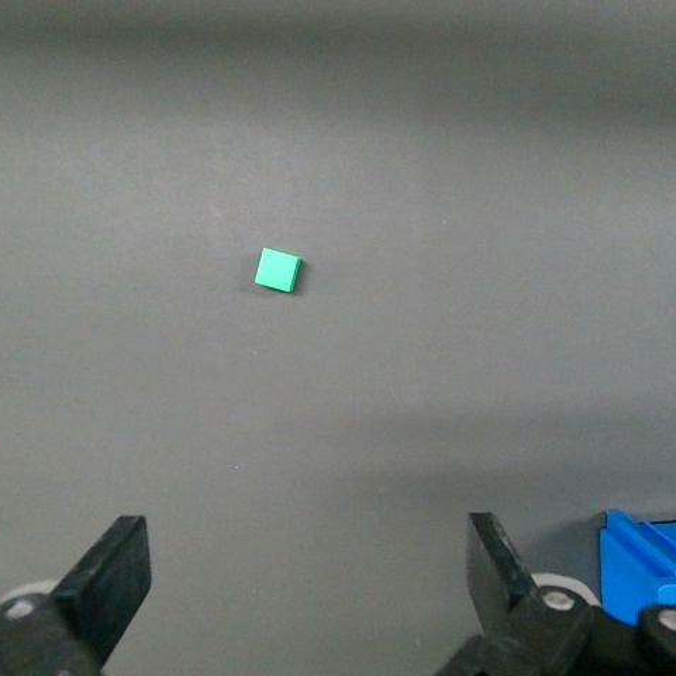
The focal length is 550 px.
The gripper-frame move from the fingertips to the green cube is 2.2 inches left, 4.1 inches up and 15.1 inches forward.
